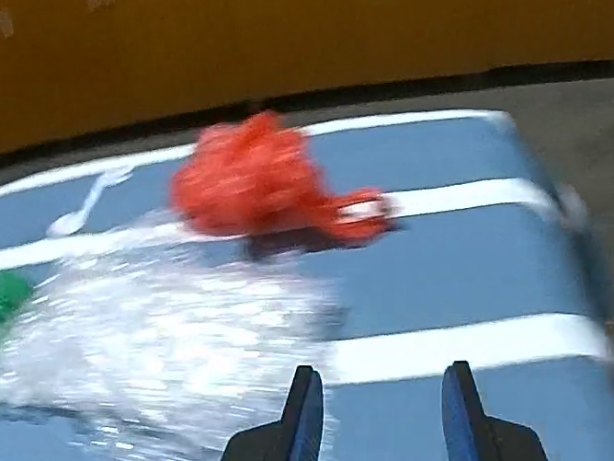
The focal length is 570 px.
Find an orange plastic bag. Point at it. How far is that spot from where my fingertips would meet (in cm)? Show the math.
Where the fingertips would meet: pixel (389, 396), depth ≈ 12.9 cm
Orange plastic bag: pixel (248, 178), depth ≈ 32.1 cm
Ahead = object depth − fingertip depth = 32.1 − 12.9 = 19.2 cm
Right of the fingertips ≈ -8.0 cm
Down from the fingertips ≈ -7.2 cm
Straight-line distance = √(ahead² + right² + down²) = √(19.2² + (-8.0)² + (-7.2)²) = 22.0 cm
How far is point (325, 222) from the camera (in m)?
0.335
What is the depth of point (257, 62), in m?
1.587
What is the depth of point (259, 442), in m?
0.090
